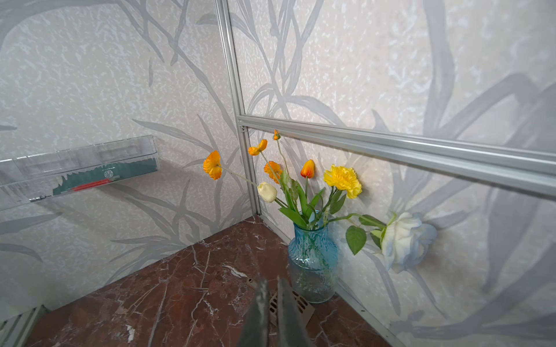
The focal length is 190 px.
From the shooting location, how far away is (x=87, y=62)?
50.7 cm

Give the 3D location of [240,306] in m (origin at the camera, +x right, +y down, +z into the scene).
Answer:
(-0.082, 0.320, 0.506)

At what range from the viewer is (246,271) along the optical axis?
60.2cm

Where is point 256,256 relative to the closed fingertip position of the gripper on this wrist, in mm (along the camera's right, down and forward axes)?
(-51, 203, 556)

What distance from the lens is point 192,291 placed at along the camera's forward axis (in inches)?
22.18

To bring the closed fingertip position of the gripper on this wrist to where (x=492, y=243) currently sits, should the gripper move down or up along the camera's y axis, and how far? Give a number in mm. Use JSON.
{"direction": "down", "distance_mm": 33}

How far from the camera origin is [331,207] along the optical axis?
1.334 feet

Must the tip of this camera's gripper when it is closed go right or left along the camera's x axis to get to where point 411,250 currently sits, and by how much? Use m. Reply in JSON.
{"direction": "right", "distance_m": 0.188}

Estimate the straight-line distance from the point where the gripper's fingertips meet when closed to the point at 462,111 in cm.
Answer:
30.1

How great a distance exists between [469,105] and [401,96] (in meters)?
0.08

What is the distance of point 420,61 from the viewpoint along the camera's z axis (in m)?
0.26

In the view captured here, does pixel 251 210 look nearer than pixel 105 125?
No

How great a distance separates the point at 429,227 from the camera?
268 mm

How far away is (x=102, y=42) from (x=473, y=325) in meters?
0.95

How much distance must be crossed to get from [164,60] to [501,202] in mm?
784

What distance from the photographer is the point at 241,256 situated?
65.9 centimetres

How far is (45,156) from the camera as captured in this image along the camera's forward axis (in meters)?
0.51

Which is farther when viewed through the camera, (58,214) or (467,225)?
(58,214)

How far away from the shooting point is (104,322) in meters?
0.51

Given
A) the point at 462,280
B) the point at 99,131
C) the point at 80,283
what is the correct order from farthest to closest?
the point at 80,283, the point at 99,131, the point at 462,280

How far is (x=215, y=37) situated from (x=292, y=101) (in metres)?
0.37

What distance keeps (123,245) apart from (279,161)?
592 mm

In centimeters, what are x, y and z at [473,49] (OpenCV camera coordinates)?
(22.6, -13.0, 21.7)

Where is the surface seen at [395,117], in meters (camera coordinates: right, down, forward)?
(0.194, -0.084, 0.305)

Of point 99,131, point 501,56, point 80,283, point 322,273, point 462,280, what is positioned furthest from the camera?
point 80,283

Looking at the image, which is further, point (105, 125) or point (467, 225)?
point (105, 125)

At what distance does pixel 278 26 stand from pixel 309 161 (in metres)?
0.31
